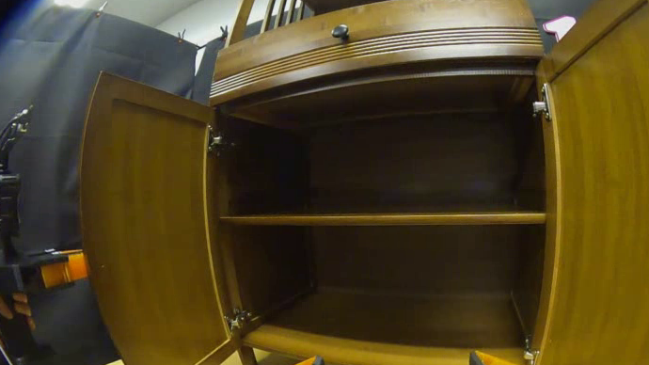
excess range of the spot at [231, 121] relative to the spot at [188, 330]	159 mm
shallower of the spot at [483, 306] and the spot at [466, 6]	The spot at [466, 6]
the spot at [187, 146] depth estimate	516 mm
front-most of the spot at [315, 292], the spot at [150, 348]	The spot at [150, 348]
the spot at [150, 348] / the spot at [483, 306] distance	737 mm
